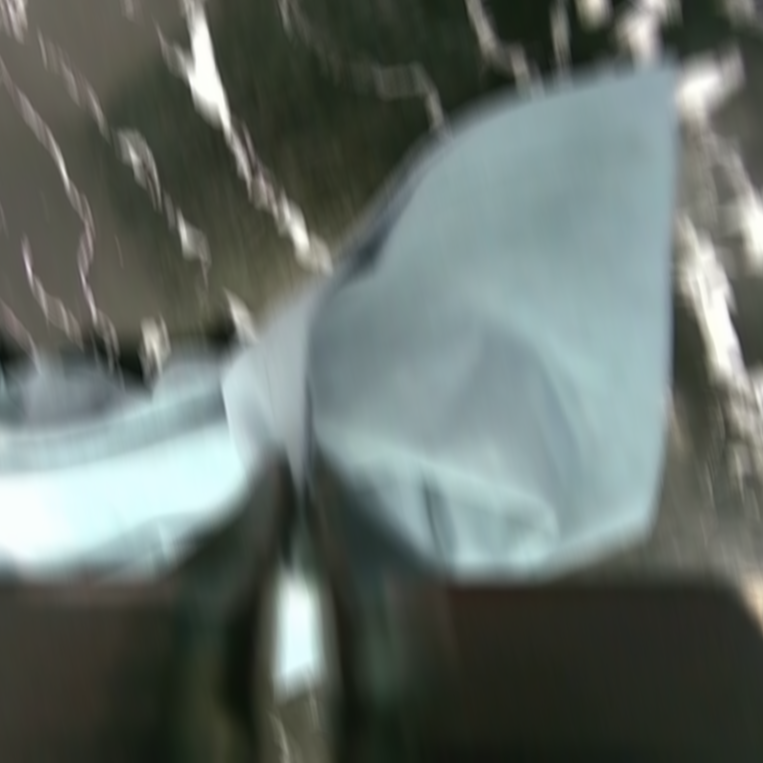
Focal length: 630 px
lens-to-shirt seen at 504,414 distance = 178 millimetres
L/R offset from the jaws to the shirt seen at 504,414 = Right 59 millimetres
